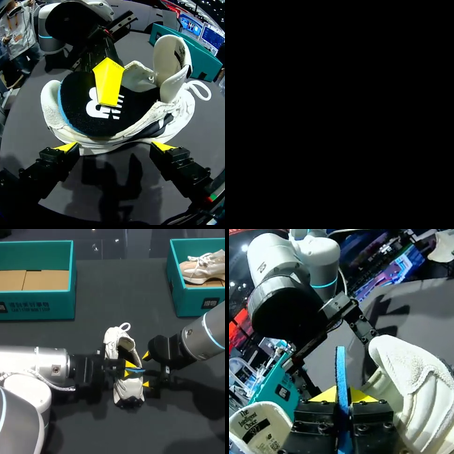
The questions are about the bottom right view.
Comparing the spot at pixel (x=246, y=376) with the spot at pixel (x=403, y=296), the object at greater depth is the spot at pixel (x=246, y=376).
The distance between the camera and the spot at pixel (x=256, y=294) comes out to 5 inches.
Looking at the spot at pixel (x=389, y=293) and the spot at pixel (x=319, y=405), the camera sits closer to the spot at pixel (x=319, y=405).
In the real scene, the spot at pixel (x=319, y=405) and the spot at pixel (x=246, y=376) are separated by 254 inches, point to point.
